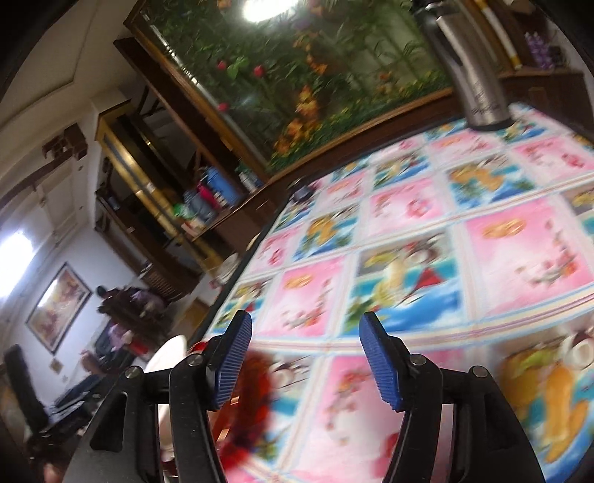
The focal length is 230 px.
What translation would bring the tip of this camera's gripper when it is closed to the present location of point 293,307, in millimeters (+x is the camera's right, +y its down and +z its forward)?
(-14, 34, 178)

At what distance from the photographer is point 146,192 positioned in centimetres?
191.9

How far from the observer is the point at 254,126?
1348mm

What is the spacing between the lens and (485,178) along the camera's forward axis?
232 mm

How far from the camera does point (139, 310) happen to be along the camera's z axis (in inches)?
100.96

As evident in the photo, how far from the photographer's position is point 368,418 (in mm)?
139

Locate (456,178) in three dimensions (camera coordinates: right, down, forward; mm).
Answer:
(232, -117, 276)

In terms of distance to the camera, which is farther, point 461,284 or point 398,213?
point 398,213

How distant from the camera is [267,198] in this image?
1.60 metres

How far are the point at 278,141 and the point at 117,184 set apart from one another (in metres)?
3.37

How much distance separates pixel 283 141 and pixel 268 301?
50.71 inches

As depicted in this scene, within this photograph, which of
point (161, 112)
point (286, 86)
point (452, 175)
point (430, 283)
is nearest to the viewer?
point (430, 283)

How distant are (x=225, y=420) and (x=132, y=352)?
142.28 inches

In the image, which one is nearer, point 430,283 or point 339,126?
point 430,283

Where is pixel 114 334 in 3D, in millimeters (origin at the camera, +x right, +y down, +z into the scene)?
(-2737, 1149, 2325)

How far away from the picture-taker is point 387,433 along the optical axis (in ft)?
0.39

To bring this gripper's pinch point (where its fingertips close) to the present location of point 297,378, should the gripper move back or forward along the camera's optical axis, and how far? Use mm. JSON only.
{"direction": "forward", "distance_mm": 81}

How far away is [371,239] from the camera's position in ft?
1.01

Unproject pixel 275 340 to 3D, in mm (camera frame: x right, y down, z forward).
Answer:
(-35, 108, 277)

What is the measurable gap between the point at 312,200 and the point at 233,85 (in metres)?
1.22

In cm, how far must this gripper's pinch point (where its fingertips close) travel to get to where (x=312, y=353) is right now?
11.9

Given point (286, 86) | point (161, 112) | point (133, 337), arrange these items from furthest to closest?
point (161, 112) > point (133, 337) > point (286, 86)

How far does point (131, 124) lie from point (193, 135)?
44.96 inches

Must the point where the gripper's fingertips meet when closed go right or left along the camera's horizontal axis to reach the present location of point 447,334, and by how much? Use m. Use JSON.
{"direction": "right", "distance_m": 0.115}

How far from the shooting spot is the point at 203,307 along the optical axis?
1.28 metres

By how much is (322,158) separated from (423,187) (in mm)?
1095

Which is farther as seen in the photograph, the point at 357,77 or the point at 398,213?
the point at 357,77
